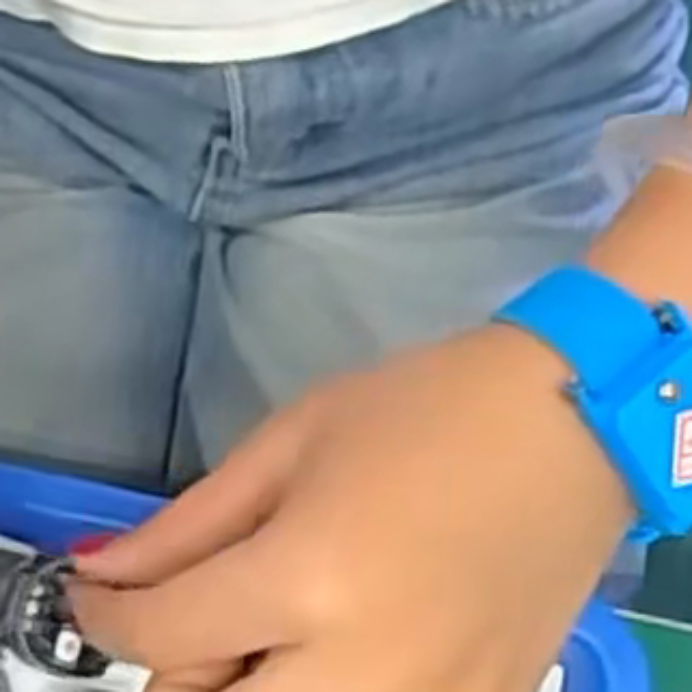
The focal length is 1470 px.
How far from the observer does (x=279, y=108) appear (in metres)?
0.445

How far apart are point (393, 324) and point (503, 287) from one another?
38 millimetres

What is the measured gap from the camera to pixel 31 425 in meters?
0.484

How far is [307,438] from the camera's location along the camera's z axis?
29.7 centimetres

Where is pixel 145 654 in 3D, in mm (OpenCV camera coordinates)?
(-41, 63, 298)

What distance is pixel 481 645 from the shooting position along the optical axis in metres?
0.283

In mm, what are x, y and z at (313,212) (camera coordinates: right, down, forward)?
(-11, -47, 512)

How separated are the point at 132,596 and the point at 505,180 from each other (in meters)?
0.247

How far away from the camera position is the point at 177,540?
303 mm

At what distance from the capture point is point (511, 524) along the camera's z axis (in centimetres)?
28.2

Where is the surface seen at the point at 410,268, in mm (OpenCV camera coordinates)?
(21, -26, 495)

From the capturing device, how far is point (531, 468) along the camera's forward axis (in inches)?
11.18

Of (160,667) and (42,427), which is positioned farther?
(42,427)

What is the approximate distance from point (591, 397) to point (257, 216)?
0.243m

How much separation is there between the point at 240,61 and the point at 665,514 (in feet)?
0.688

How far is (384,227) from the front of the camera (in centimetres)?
50.3

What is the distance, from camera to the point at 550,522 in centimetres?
28.8

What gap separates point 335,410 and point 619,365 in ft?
0.184

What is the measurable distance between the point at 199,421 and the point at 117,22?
0.522 ft
